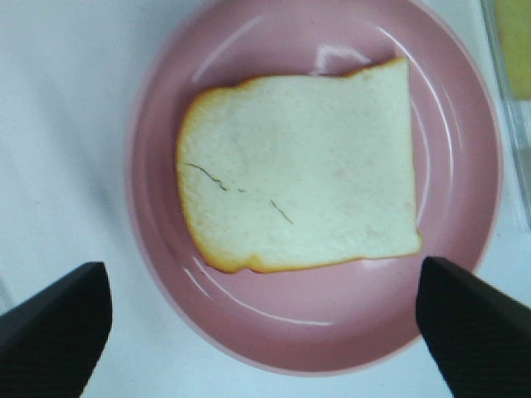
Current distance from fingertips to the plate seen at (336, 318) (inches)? Approx. 5.6 inches
